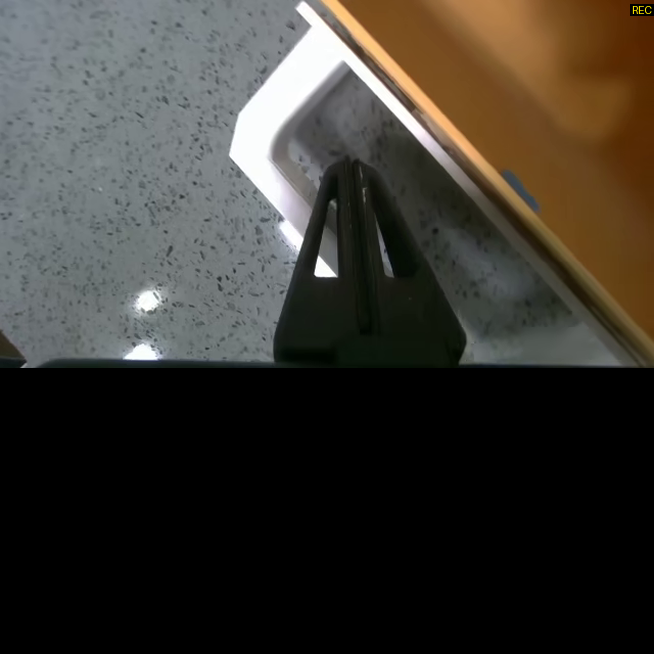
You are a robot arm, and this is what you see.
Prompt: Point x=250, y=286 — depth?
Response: It's 17.3 cm away.

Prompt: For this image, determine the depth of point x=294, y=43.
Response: It's roughly 14.3 cm from the lens.

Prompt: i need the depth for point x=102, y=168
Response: Its depth is about 18.0 cm.

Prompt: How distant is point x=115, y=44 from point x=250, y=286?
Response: Roughly 14.0 cm in a straight line.

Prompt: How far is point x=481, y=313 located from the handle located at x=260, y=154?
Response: Best guess: 11.8 cm.

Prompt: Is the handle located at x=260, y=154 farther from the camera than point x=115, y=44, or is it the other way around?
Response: Point x=115, y=44 lies farther out.

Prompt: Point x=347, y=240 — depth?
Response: The depth is 9.1 cm.

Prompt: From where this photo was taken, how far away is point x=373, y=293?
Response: Depth: 7.6 cm.

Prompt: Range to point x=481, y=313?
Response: Estimated at 14.7 cm.

